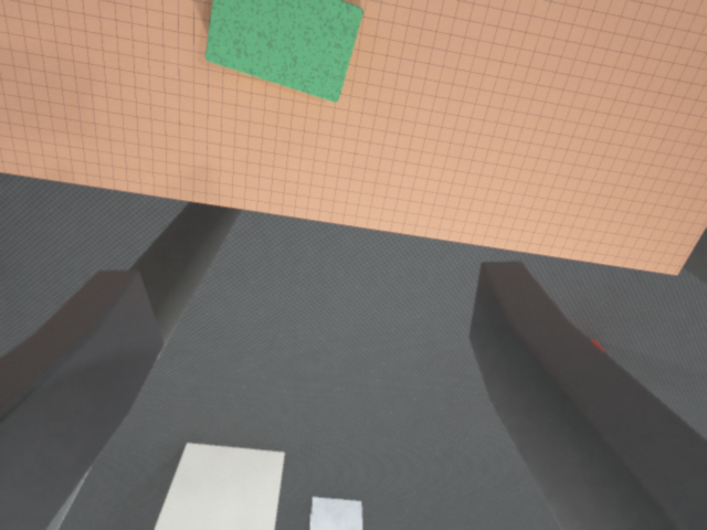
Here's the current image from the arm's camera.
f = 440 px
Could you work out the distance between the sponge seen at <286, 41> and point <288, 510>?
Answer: About 2.21m
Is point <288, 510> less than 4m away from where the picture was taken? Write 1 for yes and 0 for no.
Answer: 1
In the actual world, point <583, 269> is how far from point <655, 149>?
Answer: About 1.19m
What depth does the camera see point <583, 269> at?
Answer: About 1.49m
